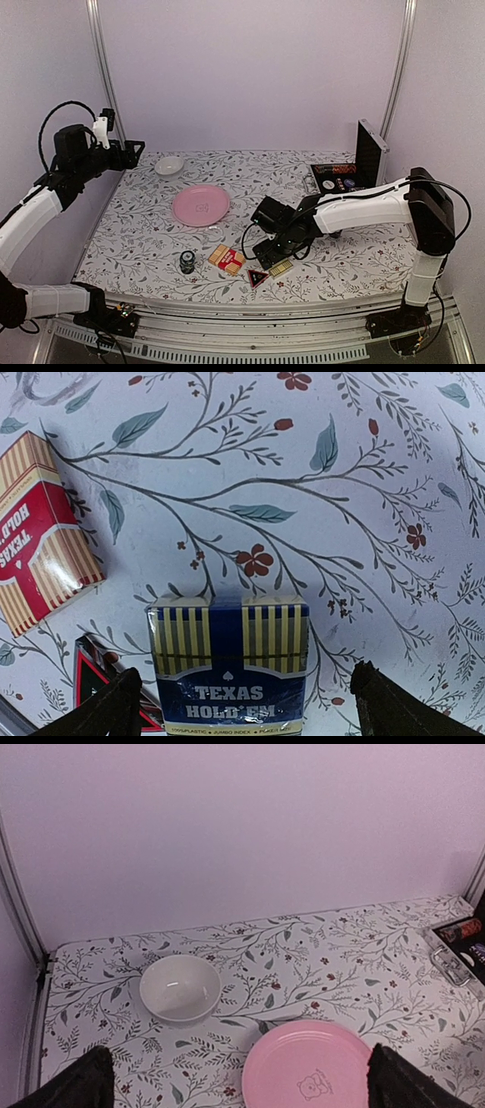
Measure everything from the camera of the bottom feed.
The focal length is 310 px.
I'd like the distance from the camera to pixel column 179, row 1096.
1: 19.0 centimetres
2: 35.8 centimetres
2
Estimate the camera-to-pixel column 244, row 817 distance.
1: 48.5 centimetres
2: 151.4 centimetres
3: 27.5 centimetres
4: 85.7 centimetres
1
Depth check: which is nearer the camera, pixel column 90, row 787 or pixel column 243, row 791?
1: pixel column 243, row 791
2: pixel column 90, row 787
2
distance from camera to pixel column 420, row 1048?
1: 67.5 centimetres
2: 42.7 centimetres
2
